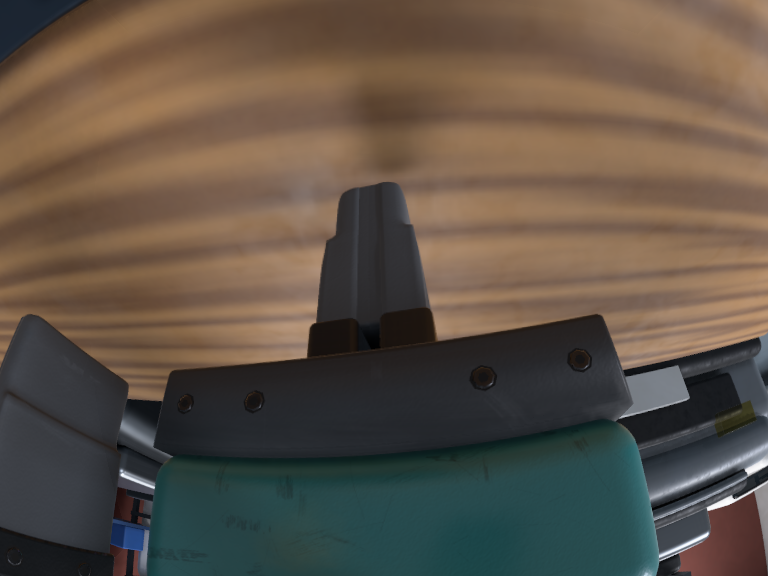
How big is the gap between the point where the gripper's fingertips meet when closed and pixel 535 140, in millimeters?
70

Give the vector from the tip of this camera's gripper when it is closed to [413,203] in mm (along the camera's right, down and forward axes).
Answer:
(13, -14, 25)

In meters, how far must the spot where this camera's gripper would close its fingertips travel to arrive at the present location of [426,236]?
0.05

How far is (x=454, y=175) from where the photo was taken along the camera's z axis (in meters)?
0.14

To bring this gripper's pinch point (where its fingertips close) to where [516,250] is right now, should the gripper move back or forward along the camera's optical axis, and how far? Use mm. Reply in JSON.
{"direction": "forward", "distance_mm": 49}

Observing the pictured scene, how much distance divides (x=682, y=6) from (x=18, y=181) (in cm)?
30.2

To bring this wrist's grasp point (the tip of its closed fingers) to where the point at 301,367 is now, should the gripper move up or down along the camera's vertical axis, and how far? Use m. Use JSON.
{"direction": "down", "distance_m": 0.037}

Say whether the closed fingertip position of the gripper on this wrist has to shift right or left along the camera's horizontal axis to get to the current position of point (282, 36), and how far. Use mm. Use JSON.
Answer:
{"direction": "left", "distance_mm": 31}

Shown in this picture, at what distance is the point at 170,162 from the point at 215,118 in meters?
0.03

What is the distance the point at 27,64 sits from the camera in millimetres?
81

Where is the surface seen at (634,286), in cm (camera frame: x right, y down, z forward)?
(16.1, -0.1, 20.5)

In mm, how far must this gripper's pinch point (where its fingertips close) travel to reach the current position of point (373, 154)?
30

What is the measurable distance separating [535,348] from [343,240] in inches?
2.29

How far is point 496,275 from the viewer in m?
0.19

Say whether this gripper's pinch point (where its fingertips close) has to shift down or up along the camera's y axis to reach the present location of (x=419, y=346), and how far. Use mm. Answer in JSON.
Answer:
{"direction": "down", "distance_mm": 32}

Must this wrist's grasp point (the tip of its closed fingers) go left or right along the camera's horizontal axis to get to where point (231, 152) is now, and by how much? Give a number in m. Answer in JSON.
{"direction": "left", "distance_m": 0.058}

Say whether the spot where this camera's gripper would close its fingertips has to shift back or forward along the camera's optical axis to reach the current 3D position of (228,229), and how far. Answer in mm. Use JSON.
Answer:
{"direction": "forward", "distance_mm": 32}

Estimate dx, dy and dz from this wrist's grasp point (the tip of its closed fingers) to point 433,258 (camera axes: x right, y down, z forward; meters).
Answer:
(0.025, 0.007, 0.052)

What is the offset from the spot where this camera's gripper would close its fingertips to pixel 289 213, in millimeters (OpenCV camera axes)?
(-40, -11, 27)

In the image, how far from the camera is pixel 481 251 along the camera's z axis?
179 millimetres
